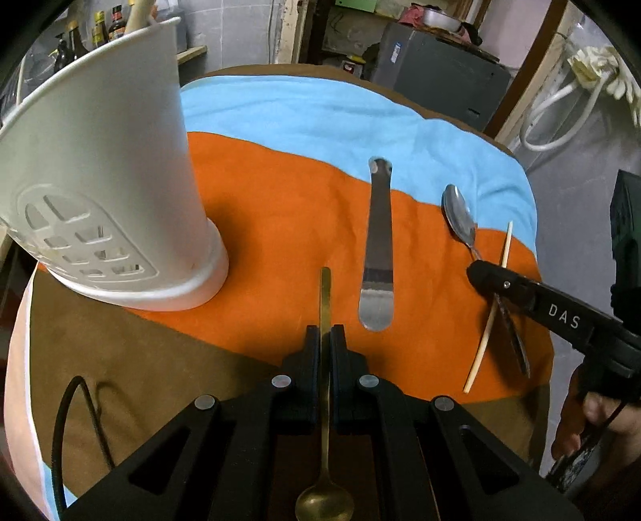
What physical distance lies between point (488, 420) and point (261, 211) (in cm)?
21.4

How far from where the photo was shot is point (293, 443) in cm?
9.9

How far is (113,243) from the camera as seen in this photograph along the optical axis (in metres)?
0.068

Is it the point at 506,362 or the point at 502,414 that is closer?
the point at 502,414

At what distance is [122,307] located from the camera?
11.2 cm

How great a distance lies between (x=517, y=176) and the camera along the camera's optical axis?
237 millimetres

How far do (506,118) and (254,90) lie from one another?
2.599 feet

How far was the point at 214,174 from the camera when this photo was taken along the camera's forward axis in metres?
0.164

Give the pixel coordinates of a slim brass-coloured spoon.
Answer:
(325, 401)

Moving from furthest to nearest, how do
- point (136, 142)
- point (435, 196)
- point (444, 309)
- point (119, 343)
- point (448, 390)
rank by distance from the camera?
point (435, 196) → point (444, 309) → point (448, 390) → point (119, 343) → point (136, 142)

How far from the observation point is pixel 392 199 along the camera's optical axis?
189mm

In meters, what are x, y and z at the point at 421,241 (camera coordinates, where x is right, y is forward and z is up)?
(0.075, 0.176, 0.022)

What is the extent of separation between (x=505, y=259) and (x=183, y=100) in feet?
1.259

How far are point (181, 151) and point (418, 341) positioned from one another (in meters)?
0.152

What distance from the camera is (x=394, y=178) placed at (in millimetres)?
202

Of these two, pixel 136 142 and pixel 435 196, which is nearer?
pixel 136 142

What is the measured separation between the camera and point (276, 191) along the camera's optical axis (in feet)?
0.552

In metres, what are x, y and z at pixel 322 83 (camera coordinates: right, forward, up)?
(0.001, 0.231, 0.223)

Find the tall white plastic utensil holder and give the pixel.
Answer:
[104,160]

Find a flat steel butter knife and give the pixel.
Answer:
(377, 249)
